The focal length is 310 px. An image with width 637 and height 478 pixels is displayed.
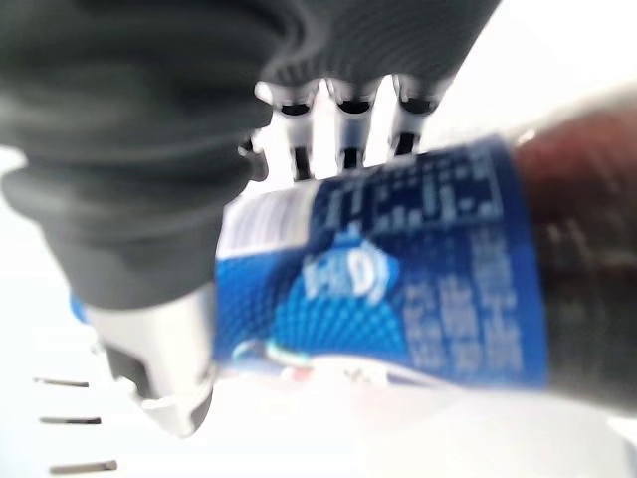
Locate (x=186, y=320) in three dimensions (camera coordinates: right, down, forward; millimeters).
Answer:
(-30, 17, 80)

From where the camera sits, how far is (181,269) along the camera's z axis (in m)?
0.07

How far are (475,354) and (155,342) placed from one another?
0.08 meters

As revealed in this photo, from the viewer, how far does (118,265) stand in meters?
0.06

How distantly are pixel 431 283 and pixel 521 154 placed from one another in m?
0.04

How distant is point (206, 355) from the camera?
9.7 centimetres

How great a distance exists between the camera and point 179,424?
0.345 feet

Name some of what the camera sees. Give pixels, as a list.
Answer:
- blue label [399,289]

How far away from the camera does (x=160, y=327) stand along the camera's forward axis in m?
0.08

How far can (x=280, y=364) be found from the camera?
9.8 centimetres

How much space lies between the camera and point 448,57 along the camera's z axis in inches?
2.79

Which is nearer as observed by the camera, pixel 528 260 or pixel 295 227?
pixel 528 260

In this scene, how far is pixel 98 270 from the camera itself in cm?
6.3

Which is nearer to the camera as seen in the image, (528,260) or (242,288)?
(528,260)

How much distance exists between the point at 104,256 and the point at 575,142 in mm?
104

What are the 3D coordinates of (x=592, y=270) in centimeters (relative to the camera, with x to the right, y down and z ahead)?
(5.9, 0.3, 6.3)

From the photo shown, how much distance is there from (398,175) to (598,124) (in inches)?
1.77

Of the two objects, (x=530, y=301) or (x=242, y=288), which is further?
(x=242, y=288)
